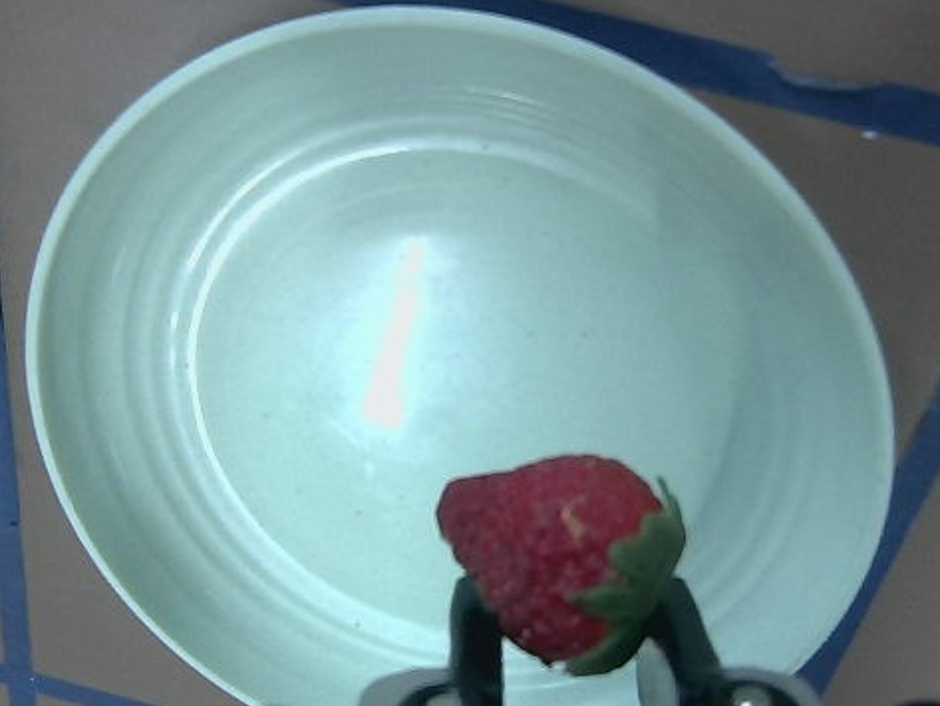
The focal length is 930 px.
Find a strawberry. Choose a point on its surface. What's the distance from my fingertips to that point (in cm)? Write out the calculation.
Where the fingertips would meet: at (573, 630), depth ≈ 15.9 cm
Strawberry: at (567, 545), depth ≈ 13.6 cm
Forward = object depth - fingertip depth = 13.6 - 15.9 = -2.3 cm
Right of the fingertips ≈ -0.3 cm
Down from the fingertips ≈ -1.8 cm
Distance = √(forward² + right² + down²) = √((-2.3)² + (-0.3)² + (-1.8)²) = 2.9 cm
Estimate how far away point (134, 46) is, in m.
0.203
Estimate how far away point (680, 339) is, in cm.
20.9
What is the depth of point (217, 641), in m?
0.258
